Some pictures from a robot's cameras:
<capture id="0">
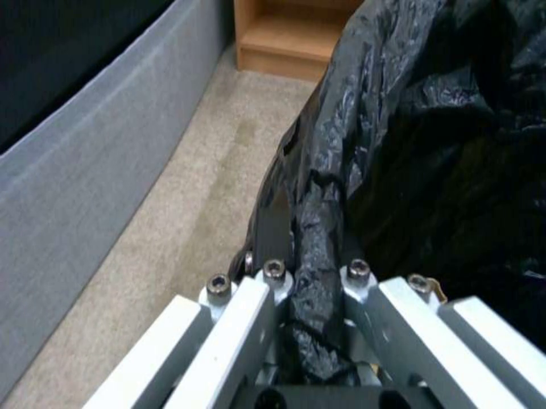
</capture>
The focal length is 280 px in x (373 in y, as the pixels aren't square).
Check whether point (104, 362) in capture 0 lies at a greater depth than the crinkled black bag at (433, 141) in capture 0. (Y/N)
Y

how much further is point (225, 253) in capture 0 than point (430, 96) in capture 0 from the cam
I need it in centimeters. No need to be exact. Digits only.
32

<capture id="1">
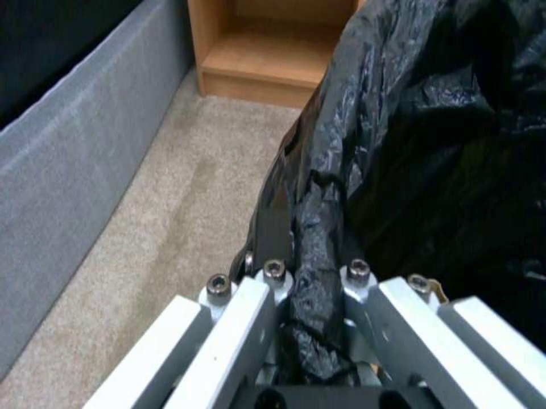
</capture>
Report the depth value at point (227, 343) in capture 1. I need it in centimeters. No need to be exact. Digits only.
7

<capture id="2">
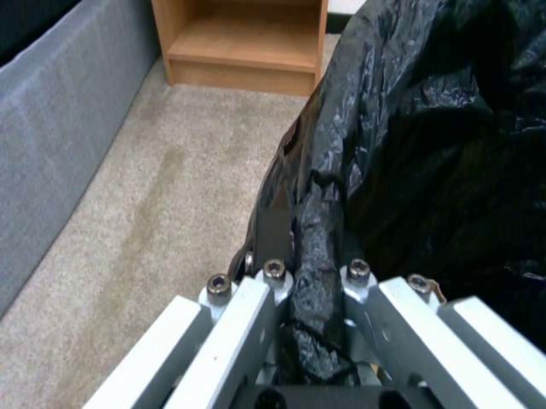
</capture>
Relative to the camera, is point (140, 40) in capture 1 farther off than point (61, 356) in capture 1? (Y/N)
Y

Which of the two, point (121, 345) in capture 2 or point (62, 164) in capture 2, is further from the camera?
point (62, 164) in capture 2

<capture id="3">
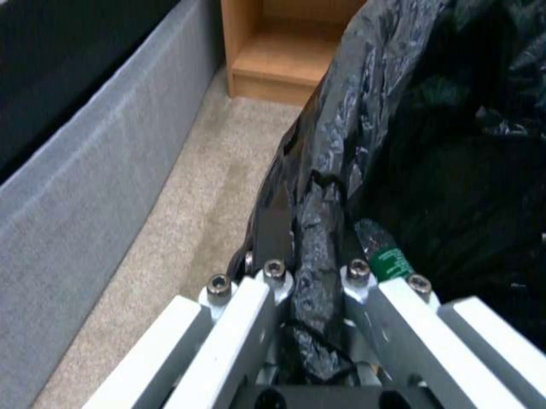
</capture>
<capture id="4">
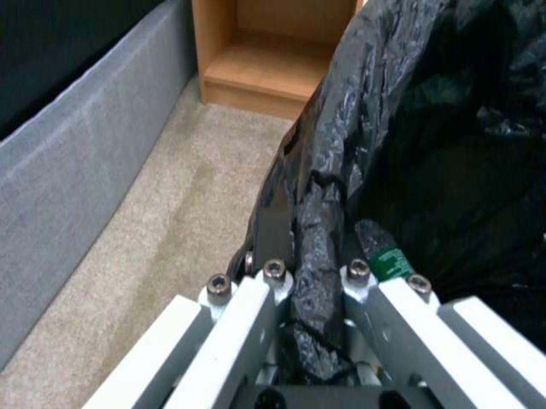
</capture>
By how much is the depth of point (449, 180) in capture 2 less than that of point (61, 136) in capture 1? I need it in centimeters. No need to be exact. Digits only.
22

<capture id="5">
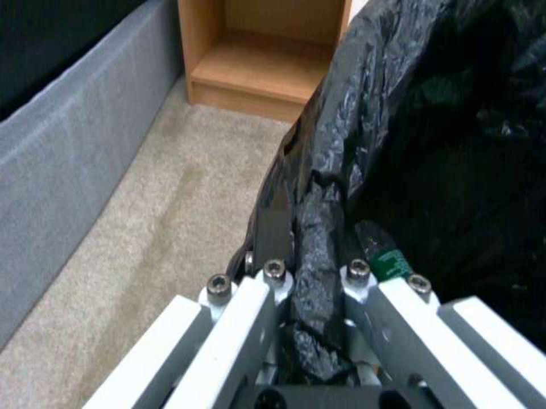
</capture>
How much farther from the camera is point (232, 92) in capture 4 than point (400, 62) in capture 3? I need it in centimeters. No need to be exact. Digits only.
64

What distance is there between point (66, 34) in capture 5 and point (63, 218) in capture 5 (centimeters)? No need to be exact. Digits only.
24

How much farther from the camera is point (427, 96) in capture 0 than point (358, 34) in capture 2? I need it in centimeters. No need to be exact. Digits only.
3

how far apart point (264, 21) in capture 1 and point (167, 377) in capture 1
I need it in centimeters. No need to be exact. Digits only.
95

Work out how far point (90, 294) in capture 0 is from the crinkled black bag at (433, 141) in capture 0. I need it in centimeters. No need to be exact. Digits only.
49

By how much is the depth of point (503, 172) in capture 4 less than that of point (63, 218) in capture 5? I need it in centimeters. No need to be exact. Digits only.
27

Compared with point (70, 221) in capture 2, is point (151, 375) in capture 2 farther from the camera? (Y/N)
N

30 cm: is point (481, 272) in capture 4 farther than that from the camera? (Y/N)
N

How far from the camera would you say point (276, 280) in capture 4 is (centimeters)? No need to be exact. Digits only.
9

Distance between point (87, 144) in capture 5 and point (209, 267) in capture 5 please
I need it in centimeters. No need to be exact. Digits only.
27

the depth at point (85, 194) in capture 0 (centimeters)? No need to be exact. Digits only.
42

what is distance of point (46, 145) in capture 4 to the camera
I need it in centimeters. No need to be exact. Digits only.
40

